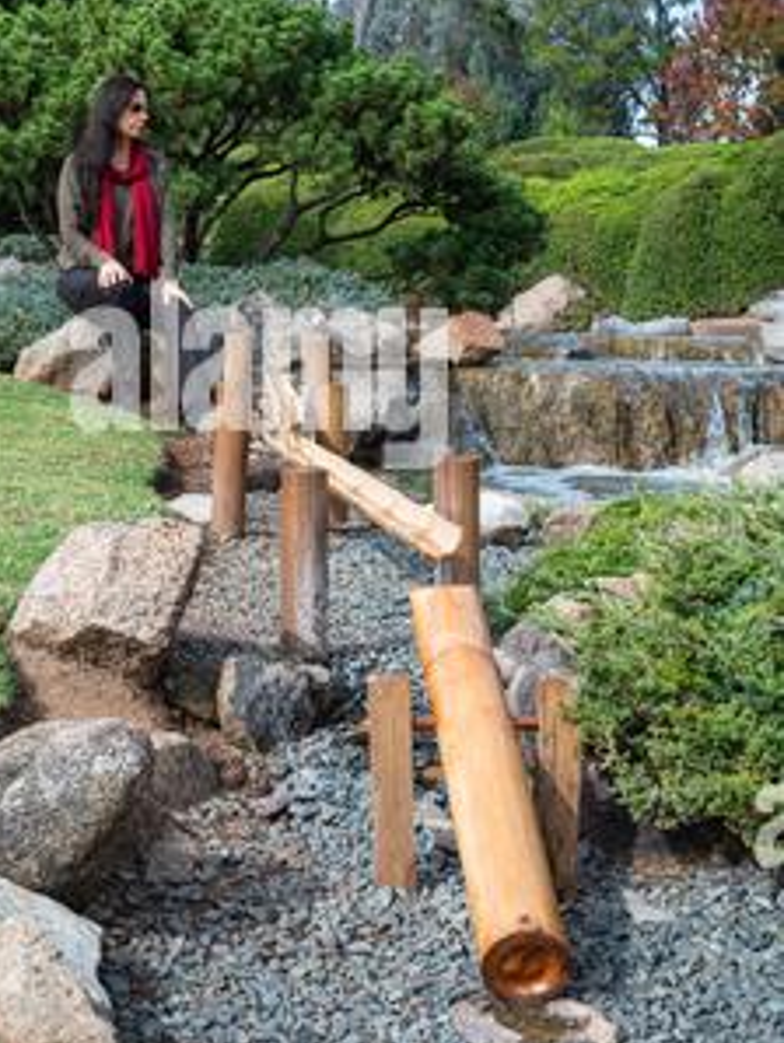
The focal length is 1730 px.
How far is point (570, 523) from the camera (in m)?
8.062
